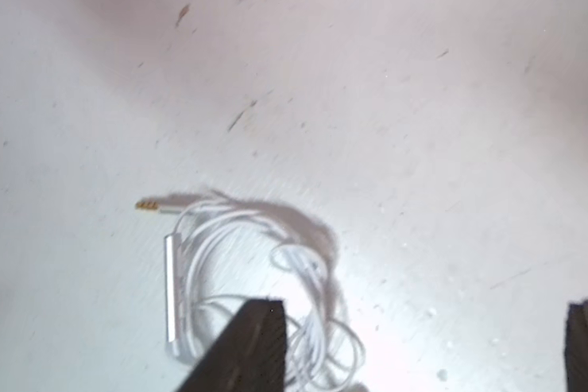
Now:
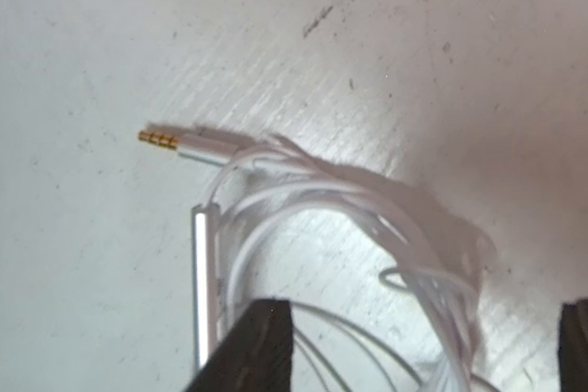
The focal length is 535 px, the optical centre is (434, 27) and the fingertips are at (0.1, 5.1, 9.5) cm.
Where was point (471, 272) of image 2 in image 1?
[327, 254]
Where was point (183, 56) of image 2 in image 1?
[162, 153]
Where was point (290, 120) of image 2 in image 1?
[221, 180]
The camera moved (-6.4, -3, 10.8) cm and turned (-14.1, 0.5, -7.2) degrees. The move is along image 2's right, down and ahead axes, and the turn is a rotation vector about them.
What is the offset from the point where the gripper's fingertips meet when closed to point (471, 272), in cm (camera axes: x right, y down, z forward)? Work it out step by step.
Same point in image 1: (327, 254)
Lens distortion: small
With the camera's turn undone = (327, 254) rotated by (14.1, -0.5, 7.2) degrees = (311, 97)
Shift in y = 97 − 272 = -175 px
Pixels from centre = 97 − 27 = 70 px
Depth = (focal length × move down − pixels from centre × move ahead) / shift = (535 × (-3) − 70 × 10.8) / (-175) = (-1605 − 756) / (-175) = -2361 / (-175) = 13.5 cm
Right of the camera ≈ 0.9 cm
Down from the camera ≈ 5.8 cm
Offset = (right, down, depth) − fingertips = (0.9, 5.8, 13.5) − (0.1, 5.1, 9.5) = (0.8, 0.7, 4.0) cm
Between the fingers? no
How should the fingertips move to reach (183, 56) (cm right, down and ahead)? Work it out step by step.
Same point in image 1: (162, 153)
Lens distortion: small, but non-square pixels can throw off triangulation
Depth by eye ≈ 14.4 cm
Right of the camera = (x − centre x) × depth / focal length = (183 − 434) × 14.4 / 535 = -6.8 cm
Down from the camera = (y − centre y) × depth / focal length = (56 − 27) × 14.4 / 535 = 0.8 cm
Offset = (right, down, depth) − fingertips = (-6.8, 0.8, 14.4) − (0.1, 5.1, 9.5) = (-6.9, -4.3, 4.9) cm
Between the fingers? no
